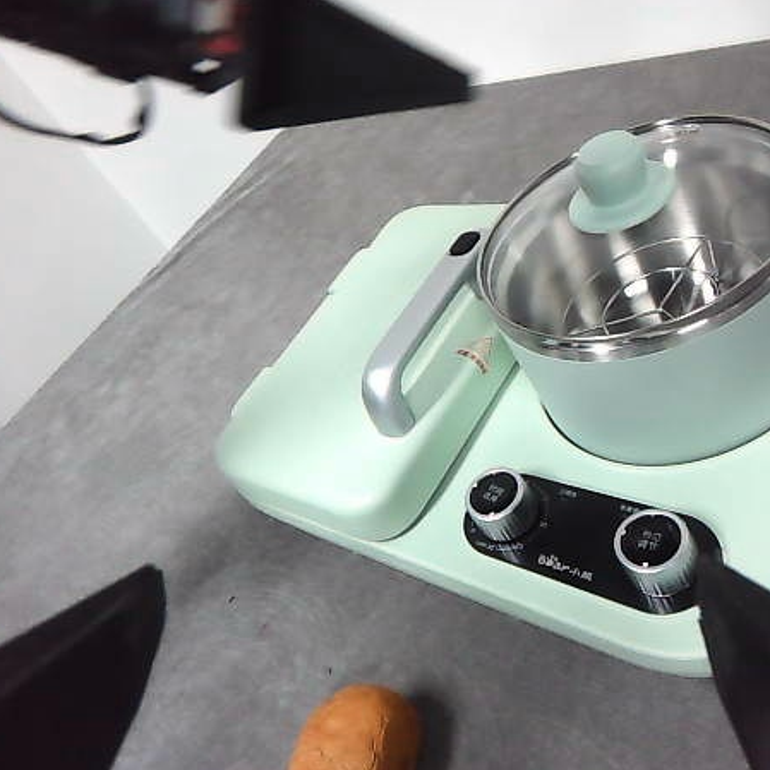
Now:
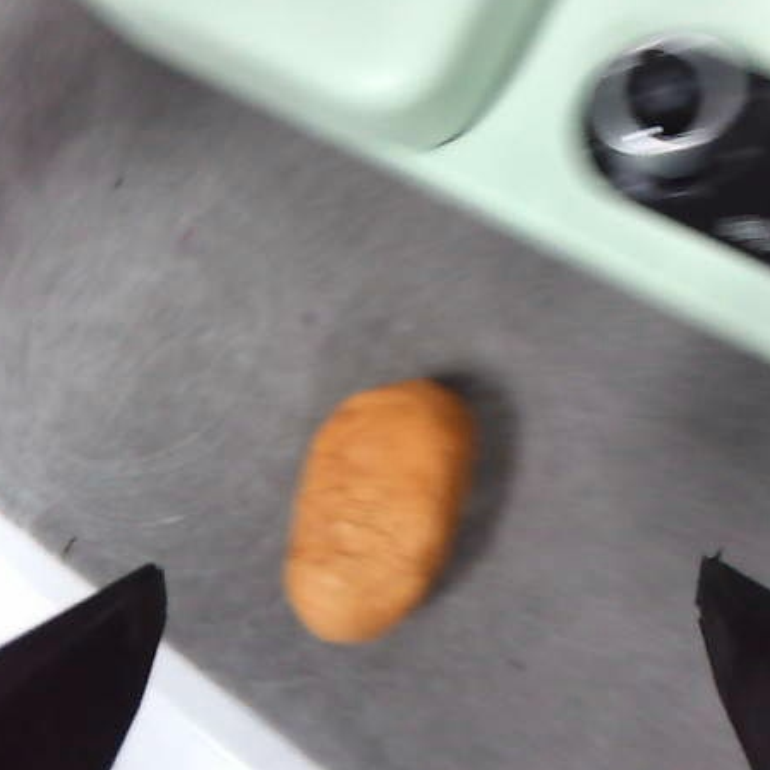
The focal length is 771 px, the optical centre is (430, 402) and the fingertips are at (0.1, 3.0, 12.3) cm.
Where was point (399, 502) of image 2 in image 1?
[351, 755]
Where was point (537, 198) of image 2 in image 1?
[445, 561]
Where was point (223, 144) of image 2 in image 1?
[297, 568]
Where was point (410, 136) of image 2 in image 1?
[373, 532]
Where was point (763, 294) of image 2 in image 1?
[559, 595]
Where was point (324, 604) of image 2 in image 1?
out of view
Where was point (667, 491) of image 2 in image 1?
[541, 761]
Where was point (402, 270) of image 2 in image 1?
[389, 631]
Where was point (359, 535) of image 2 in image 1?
out of view
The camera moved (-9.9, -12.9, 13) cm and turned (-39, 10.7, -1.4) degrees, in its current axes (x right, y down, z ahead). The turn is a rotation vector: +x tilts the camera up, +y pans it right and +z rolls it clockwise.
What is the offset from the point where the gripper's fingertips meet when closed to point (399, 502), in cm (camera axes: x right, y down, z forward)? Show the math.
Match in image 1: (351, 755)
Lens distortion: small
With the camera's turn undone = (351, 755) rotated by (39, -10.7, 1.4) degrees = (203, 201)
Parallax in y = 201 - 502 = -301 px
Pixels from centre = 201 - 402 = -201 px
Depth = (focal length * move down - pixels from centre * move ahead) / parallax = (771 * (-12.9) - (-201) * 13) / (-301) = (-9945.9 - (-2613)) / (-301) = -7332.9 / (-301) = 24.4 cm
Right of the camera = (x - centre x) * depth / focal length = (399 - 430) * 24.4 / 771 = -1.0 cm
Down from the camera = (y - centre y) * depth / focal length = (502 - 402) * 24.4 / 771 = 3.2 cm
Offset = (right, down, depth) - fingertips = (-1.0, 3.2, 24.4) - (0.1, 3.0, 12.3) = (-1.1, 0.2, 12.1) cm
Is that point where the fingertips would close? no
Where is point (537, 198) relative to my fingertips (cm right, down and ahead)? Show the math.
Match in image 1: (445, 561)
Lens distortion: small
With the camera's turn undone = (445, 561) rotated by (39, -10.7, 1.4) degrees = (290, -2)
Parallax in x = 290 - 537 = -247 px
Pixels from centre = 290 - 430 = -140 px
Depth = (focal length * move right - pixels from centre * move ahead) / parallax = (771 * (-9.9) - (-140) * 13) / (-247) = (-7632.9 - (-1820)) / (-247) = -5812.9 / (-247) = 23.5 cm
Right of the camera = (x - centre x) * depth / focal length = (537 - 430) * 23.5 / 771 = 3.3 cm
Down from the camera = (y - centre y) * depth / focal length = (198 - 402) * 23.5 / 771 = -6.2 cm
Offset = (right, down, depth) - fingertips = (3.3, -6.2, 23.5) - (0.1, 3.0, 12.3) = (3.2, -9.2, 11.2) cm
Is that point where the fingertips would close? no
